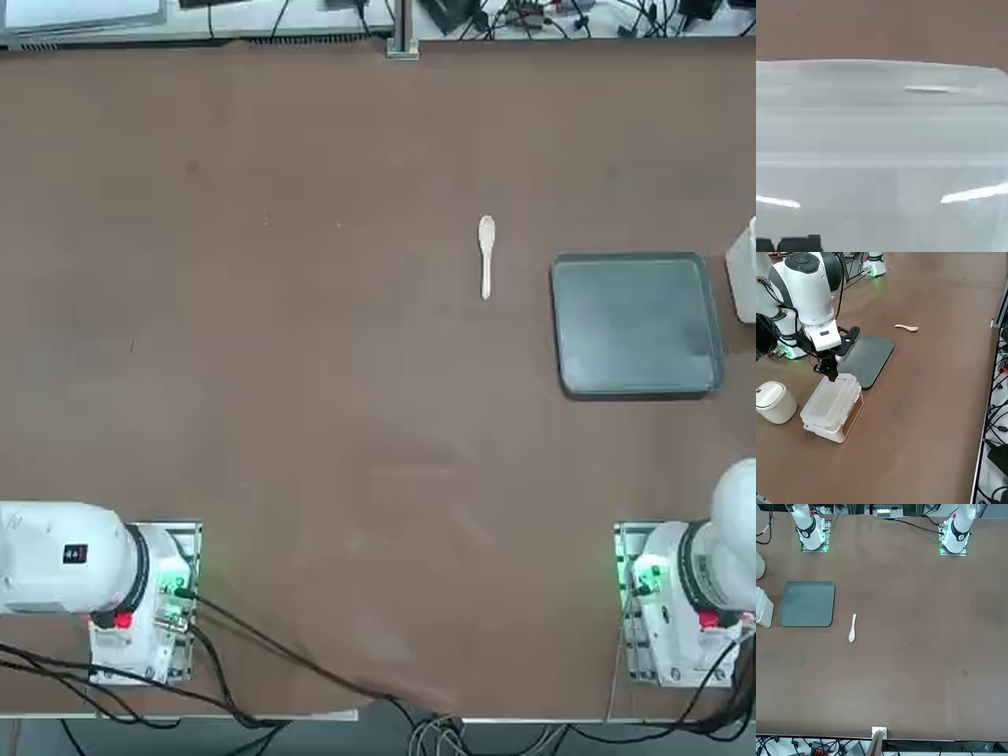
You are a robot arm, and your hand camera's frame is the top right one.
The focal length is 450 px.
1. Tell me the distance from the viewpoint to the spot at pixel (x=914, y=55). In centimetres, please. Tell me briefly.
Roughly 37.8 centimeters.
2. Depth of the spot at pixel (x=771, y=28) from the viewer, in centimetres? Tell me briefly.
Close to 35.1 centimeters.
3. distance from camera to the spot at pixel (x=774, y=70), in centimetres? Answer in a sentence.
The spot at pixel (x=774, y=70) sits about 25.4 centimeters away.
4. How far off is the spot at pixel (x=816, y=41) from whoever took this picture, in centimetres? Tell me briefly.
Close to 36.1 centimeters.
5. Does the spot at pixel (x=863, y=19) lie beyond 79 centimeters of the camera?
Nope.
